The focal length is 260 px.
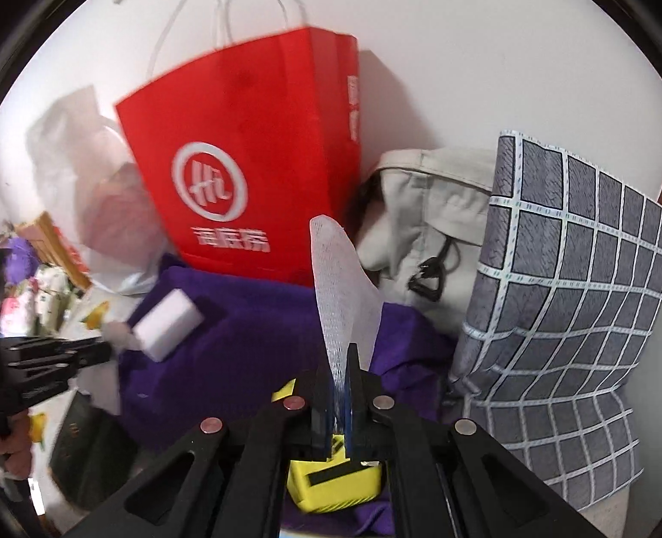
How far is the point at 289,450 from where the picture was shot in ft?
0.203

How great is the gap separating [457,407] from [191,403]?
24.5 centimetres

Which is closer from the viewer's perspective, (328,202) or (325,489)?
(325,489)

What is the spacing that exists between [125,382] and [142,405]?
1.71 inches

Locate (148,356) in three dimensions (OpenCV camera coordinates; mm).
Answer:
(-221, 101, 246)

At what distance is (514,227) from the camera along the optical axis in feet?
0.401

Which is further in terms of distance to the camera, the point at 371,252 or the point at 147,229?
the point at 147,229

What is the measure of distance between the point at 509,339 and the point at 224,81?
278 millimetres

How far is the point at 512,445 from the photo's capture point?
14.4 centimetres

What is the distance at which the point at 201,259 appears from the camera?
30.6cm

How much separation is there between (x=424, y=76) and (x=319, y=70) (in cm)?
12.9

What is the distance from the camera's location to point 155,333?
0.237 meters

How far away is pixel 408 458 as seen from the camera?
0.050 metres

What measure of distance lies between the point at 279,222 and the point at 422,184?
12.5 cm

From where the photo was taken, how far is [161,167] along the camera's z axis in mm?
218

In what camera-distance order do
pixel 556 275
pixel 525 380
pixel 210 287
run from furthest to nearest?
pixel 210 287, pixel 525 380, pixel 556 275

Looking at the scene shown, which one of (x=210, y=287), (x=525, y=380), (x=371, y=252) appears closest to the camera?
(x=525, y=380)

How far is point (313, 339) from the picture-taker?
0.850 ft

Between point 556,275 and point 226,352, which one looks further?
point 226,352

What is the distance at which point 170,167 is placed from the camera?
0.215 m

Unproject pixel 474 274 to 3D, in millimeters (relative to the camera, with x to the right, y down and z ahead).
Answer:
(116, 3, 190)

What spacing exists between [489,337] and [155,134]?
13.06 inches

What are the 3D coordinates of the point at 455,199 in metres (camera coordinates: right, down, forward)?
(0.091, -0.052, 0.174)
